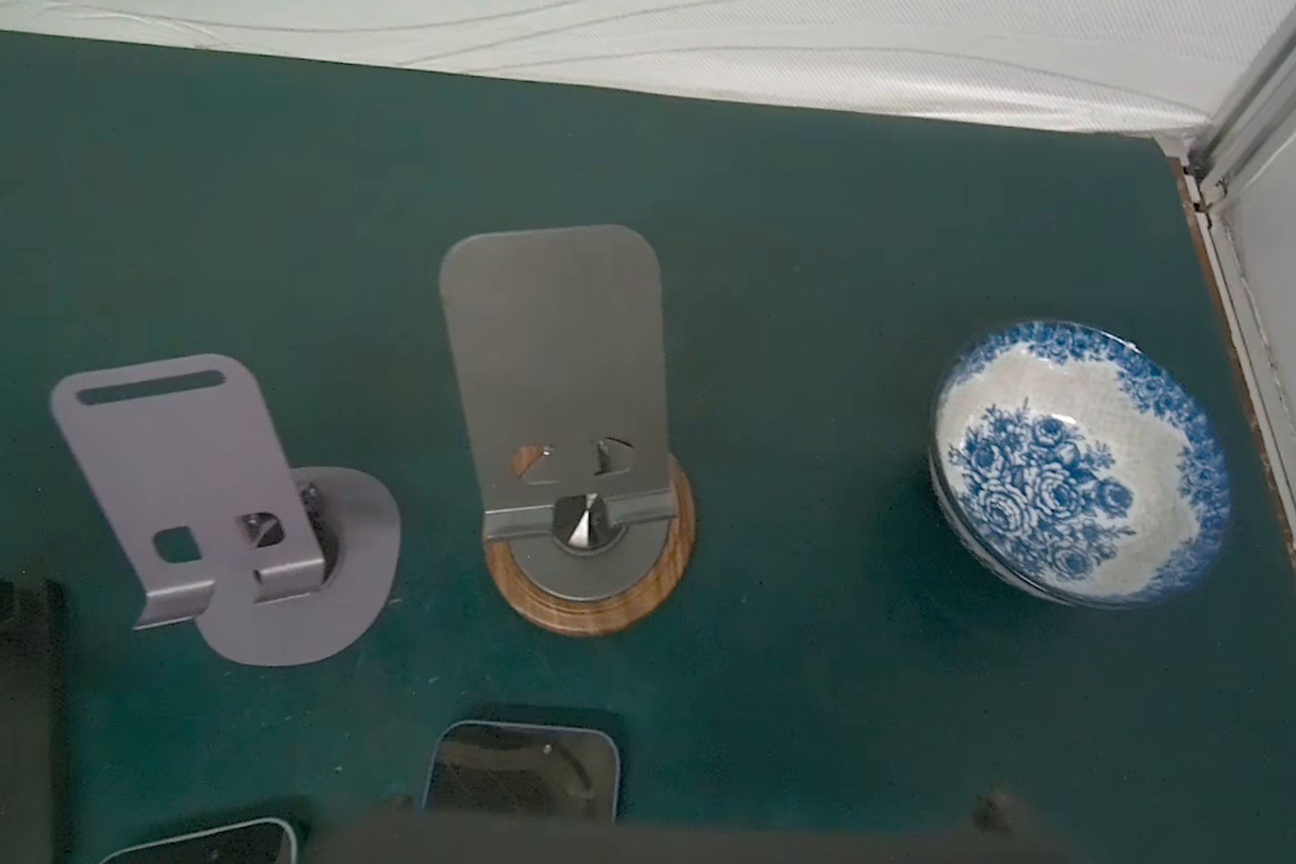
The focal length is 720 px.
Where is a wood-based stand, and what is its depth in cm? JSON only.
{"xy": [589, 568], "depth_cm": 30.7}
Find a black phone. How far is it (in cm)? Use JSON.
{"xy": [525, 776], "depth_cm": 27.2}
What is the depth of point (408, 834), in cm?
6.2
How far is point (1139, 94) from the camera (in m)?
0.453
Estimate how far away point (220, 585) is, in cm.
26.2
